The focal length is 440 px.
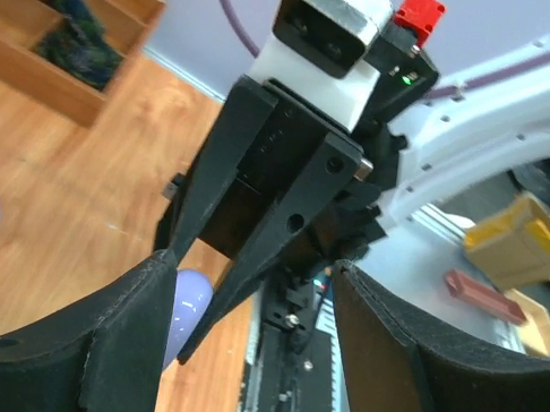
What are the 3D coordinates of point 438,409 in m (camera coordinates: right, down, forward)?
(0.023, 0.028, 0.062)

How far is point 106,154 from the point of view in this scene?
48.2 cm

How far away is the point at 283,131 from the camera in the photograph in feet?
0.71

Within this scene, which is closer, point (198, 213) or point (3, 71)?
point (198, 213)

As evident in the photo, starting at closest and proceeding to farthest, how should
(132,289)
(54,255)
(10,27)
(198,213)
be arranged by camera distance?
(132,289) < (198,213) < (54,255) < (10,27)

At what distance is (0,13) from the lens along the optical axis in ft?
1.58

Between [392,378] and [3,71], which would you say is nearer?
[392,378]

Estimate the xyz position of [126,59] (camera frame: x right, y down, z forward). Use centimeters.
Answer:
(-17.7, -17.4, 51.5)

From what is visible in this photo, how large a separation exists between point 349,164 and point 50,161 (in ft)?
1.14

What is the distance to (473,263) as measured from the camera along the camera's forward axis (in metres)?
0.89

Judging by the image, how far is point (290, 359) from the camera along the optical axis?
0.48 m

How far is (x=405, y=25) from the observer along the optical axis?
19.6cm

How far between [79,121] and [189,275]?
364 mm

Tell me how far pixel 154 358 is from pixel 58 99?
424mm

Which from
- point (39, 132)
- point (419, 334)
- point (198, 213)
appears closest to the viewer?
point (419, 334)

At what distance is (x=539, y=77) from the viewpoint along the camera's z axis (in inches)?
13.58

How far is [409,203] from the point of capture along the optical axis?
453 millimetres

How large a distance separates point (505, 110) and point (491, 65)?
0.132ft

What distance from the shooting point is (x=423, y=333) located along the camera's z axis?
84 millimetres

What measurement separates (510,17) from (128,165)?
23.13 inches

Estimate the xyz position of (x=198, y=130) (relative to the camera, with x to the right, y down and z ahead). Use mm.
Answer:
(-105, -103, 603)

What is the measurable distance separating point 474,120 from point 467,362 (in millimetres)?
324

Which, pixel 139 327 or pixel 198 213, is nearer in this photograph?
pixel 139 327
